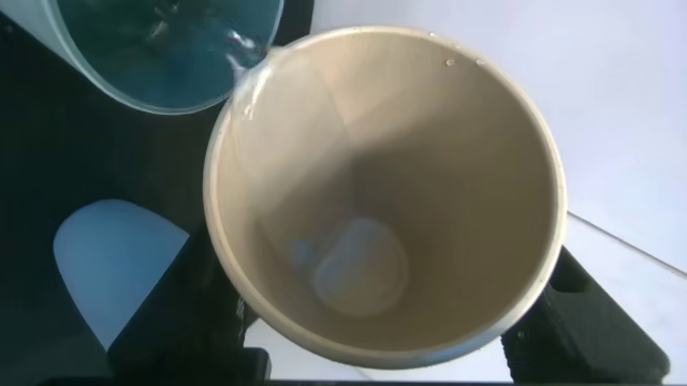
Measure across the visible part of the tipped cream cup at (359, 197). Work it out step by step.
Actual size ≈ 7.4 cm
Opposite edges: (204, 197), (565, 197)
Apparent size = 565 − 204 = 361 px
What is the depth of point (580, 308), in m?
0.071
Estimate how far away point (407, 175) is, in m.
0.125
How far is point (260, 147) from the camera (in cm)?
9.4
